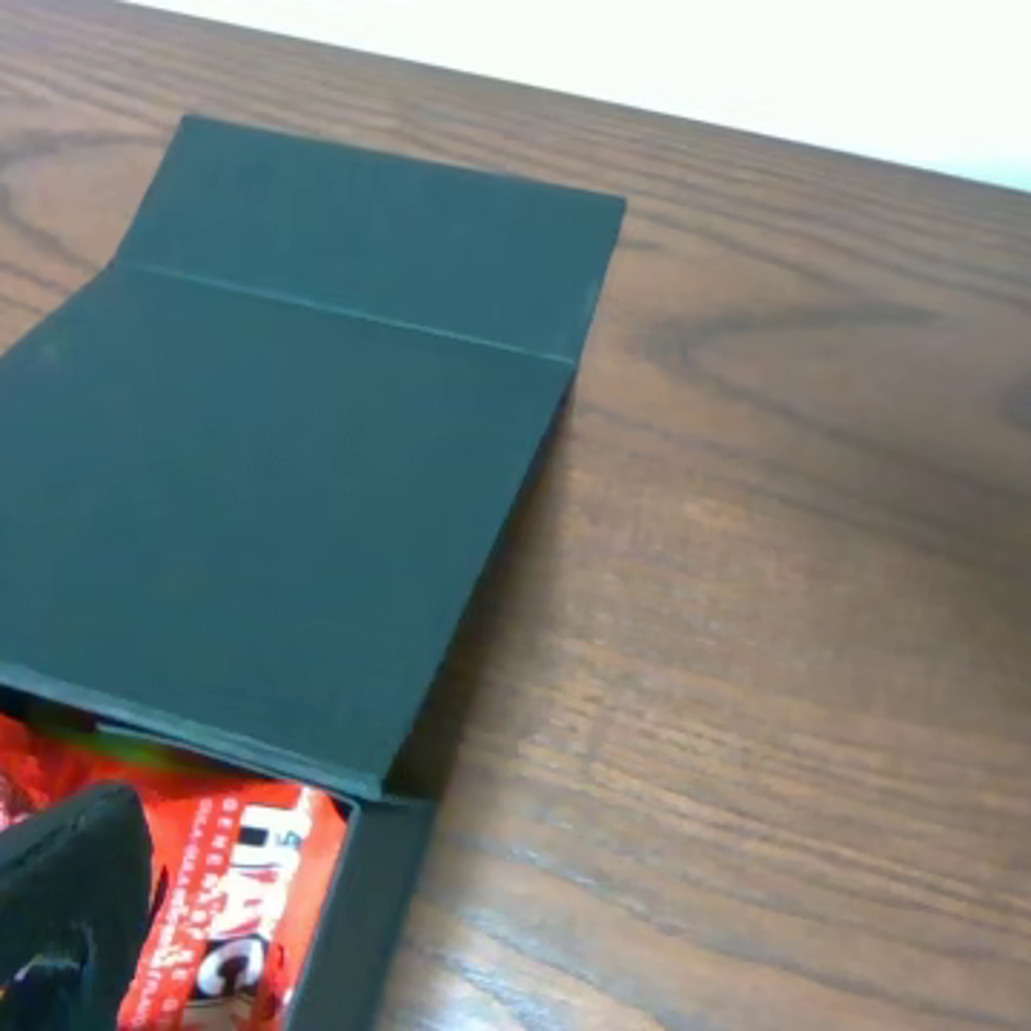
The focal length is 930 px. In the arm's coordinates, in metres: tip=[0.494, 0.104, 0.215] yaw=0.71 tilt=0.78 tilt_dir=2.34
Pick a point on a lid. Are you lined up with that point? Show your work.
Lid: at (173, 534)
Where the gripper would land if lowered straight down: (632, 853)
Offset right in the picture ≈ -0.141 m
Offset up in the picture ≈ 0.094 m
Picture right, in the arm's axes = (cos(yaw), sin(yaw)) = (cos(0.71), sin(0.71)) = (0.758, 0.652)
Picture up, in the arm's axes = (-sin(yaw), cos(yaw)) = (-0.652, 0.758)
Move = offset right × picture right + offset up × picture up = -0.141 × (0.758, 0.652) + 0.094 × (-0.652, 0.758) = (-0.168, -0.021) m
New position = tip + move = (0.494, 0.104) + (-0.168, -0.021) = (0.326, 0.083) m
Length of the move = √((-0.168)² + (-0.021)²) = 0.169 m
Lined up (within 0.02 m)? 0.169 ≥ 0.02, so no
